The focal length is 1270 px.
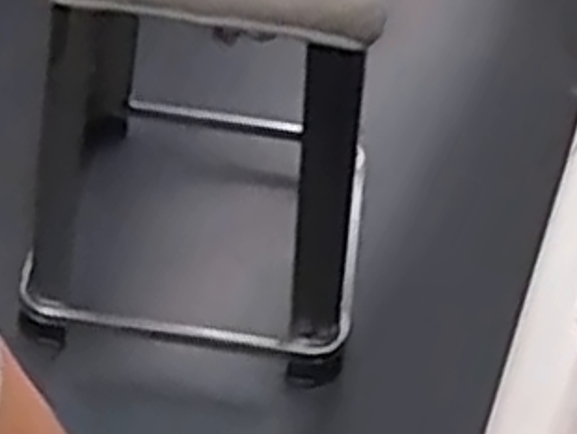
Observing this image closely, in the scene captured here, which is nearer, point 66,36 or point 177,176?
point 66,36

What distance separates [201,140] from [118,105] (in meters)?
0.13

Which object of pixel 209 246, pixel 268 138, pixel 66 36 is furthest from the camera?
pixel 209 246

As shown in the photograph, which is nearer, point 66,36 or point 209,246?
point 66,36

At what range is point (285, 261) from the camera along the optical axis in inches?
67.56

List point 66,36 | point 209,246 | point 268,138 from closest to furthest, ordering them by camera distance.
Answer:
1. point 66,36
2. point 268,138
3. point 209,246

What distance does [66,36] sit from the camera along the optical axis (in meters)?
1.24

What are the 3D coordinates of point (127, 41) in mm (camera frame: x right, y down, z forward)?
(-208, -225, 1629)

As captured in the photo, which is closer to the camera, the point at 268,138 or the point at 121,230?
the point at 268,138

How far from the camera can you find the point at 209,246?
5.891ft

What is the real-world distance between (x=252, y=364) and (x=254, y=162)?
327mm

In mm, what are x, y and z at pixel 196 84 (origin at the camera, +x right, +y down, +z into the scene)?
(-118, -168, 1612)

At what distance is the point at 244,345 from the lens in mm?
1431

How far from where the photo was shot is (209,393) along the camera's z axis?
4.870ft

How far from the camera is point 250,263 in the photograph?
1772 mm

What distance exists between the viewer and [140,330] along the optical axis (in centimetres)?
145.2

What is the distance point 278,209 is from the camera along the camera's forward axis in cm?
168.9

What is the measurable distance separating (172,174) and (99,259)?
0.23 meters

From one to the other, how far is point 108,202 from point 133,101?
0.684 ft

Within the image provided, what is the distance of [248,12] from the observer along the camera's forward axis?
3.682ft

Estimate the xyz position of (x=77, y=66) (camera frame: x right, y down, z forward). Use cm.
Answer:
(-21.7, -15.5, 130.0)

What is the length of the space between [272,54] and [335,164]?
0.21 meters

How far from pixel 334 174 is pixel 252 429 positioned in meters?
0.33
